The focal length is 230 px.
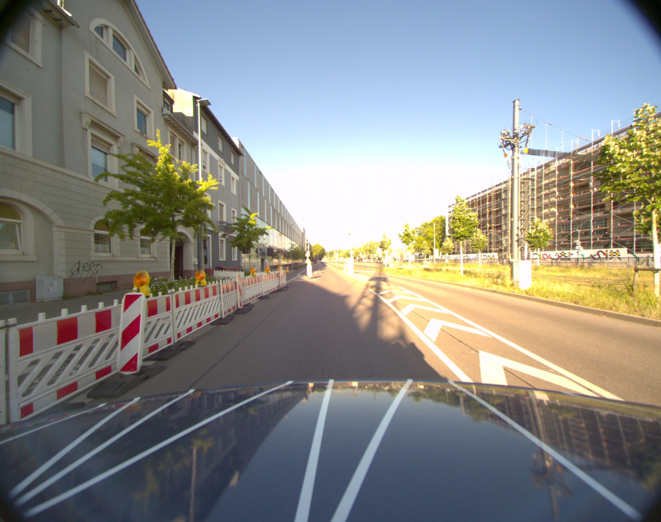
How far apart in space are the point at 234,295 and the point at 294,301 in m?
3.12

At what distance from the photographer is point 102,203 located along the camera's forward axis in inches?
379

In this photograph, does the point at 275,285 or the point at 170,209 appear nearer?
the point at 170,209

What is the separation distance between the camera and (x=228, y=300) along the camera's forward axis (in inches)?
264

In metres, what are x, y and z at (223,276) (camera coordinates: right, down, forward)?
(-6.99, 0.81, 14.95)

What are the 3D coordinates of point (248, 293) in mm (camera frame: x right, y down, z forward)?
(-3123, 1118, 8727)

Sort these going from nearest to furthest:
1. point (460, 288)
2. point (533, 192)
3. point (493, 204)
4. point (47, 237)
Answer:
point (47, 237)
point (460, 288)
point (533, 192)
point (493, 204)

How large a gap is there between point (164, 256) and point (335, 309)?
13279mm

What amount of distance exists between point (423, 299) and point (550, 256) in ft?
165

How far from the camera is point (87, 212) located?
10220 mm

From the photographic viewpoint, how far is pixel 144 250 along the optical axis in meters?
13.8

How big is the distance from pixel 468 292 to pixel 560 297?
3.33m

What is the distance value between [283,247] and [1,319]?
56.6 m

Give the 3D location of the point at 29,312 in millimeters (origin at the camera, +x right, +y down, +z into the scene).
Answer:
(-9833, 1591, 7558)

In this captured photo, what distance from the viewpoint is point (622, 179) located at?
7.45 meters

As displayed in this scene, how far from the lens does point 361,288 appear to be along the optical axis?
13592 mm

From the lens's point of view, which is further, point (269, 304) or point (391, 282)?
point (391, 282)

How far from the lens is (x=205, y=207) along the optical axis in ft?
34.2

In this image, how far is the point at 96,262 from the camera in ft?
34.6

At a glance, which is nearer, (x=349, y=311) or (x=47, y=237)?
(x=349, y=311)

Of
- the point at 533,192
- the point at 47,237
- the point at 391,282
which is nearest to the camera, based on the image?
the point at 47,237

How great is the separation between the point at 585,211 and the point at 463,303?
52.0m

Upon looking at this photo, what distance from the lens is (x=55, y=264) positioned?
29.6 feet
